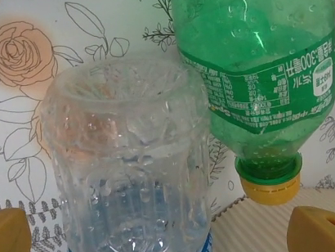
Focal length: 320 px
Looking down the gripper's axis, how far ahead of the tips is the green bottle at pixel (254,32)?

Around 1.4in forward.

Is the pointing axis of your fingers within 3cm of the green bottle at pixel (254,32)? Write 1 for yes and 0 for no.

0

